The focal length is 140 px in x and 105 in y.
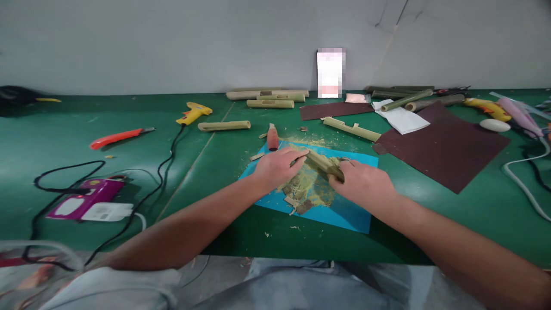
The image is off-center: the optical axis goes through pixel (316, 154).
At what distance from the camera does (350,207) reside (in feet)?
0.881

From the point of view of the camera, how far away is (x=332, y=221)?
0.838ft

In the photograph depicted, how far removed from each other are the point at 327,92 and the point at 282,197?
1.419 feet

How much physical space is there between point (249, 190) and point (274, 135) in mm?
196

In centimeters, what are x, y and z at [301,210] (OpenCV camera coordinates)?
(-2.9, 14.5, 26.9)

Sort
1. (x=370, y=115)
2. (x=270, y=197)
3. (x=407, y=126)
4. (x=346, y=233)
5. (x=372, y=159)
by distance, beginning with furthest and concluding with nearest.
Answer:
(x=370, y=115) > (x=407, y=126) > (x=372, y=159) > (x=270, y=197) > (x=346, y=233)

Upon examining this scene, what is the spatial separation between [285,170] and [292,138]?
6.23 inches

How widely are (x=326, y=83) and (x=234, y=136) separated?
1.169 ft

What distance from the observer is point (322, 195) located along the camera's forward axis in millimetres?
287

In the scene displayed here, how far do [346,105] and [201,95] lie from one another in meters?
0.550

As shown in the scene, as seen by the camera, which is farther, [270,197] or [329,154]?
[329,154]

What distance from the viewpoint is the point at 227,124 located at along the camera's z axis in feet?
1.279

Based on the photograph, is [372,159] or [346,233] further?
[372,159]

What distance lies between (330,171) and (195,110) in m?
0.508

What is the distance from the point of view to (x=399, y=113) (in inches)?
16.25

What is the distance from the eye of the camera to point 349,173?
0.228 meters

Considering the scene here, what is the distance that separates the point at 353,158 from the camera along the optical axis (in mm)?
334

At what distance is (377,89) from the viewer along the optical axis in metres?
0.470

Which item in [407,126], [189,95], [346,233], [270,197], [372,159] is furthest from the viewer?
[189,95]

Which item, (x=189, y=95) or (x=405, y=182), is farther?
(x=189, y=95)

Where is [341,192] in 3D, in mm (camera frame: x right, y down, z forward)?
(46, 88, 241)

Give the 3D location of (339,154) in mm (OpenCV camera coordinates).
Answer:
(60, 1, 341)

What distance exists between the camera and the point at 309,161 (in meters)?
0.334
